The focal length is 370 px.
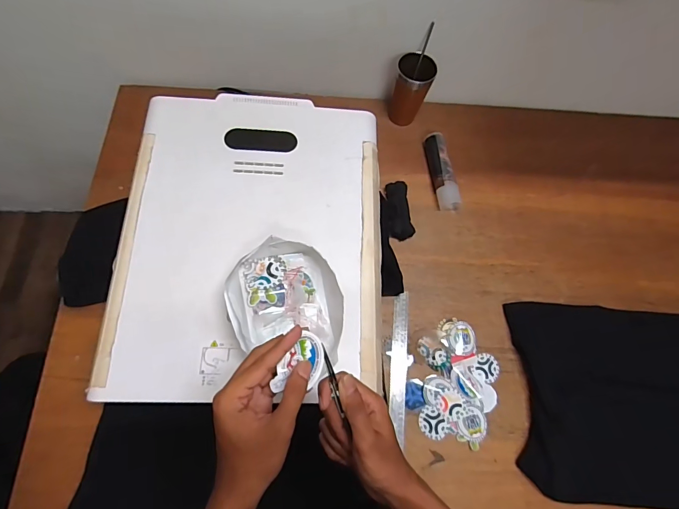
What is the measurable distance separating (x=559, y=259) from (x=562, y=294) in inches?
3.12

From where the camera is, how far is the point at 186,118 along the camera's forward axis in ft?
2.132

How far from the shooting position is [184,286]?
1.821 feet

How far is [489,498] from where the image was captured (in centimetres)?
64.6

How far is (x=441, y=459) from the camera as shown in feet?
2.163

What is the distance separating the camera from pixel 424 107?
910 mm

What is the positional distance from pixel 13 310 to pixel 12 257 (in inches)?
8.61

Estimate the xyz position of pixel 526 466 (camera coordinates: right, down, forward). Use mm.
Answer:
(334, 379, 669)

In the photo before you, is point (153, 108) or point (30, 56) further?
point (30, 56)

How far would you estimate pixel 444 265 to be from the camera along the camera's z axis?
78.7cm

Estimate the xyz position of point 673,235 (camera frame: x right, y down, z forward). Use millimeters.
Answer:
(770, -43, 861)

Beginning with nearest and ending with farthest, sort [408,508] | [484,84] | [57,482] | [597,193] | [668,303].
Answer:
1. [408,508]
2. [57,482]
3. [668,303]
4. [597,193]
5. [484,84]

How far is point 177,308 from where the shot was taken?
0.545 metres

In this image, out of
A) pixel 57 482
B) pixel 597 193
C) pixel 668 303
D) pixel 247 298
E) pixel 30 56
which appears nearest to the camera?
pixel 247 298

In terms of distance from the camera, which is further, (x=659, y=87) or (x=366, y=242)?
(x=659, y=87)

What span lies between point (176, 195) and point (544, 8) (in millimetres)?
904

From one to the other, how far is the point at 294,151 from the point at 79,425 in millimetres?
590

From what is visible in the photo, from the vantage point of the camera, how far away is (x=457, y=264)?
792mm

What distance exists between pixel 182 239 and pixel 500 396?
0.637 m

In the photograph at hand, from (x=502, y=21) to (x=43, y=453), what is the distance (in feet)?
4.216

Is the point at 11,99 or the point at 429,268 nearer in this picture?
the point at 429,268

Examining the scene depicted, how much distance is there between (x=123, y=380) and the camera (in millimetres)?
509

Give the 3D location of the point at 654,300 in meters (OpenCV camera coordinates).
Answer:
(0.666, 0.098, 0.791)
